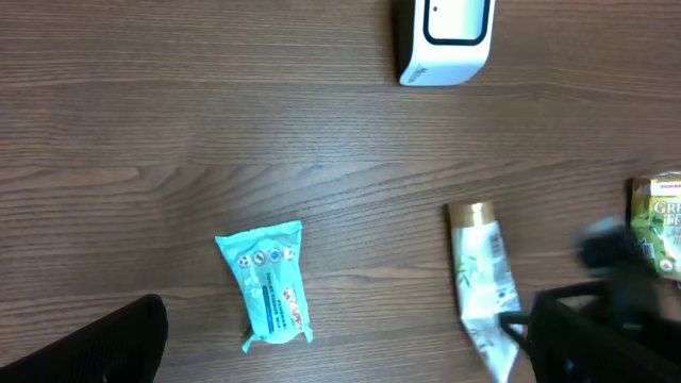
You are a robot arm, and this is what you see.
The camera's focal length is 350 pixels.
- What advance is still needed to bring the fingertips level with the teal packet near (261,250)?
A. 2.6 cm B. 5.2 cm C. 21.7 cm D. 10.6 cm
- C
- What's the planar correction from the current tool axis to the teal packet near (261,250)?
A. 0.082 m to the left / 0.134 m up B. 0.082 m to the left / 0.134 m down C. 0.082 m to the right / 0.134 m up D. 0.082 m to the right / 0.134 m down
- B
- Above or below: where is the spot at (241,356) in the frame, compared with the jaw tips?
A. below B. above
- A
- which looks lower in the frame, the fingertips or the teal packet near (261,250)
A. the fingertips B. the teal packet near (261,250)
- A
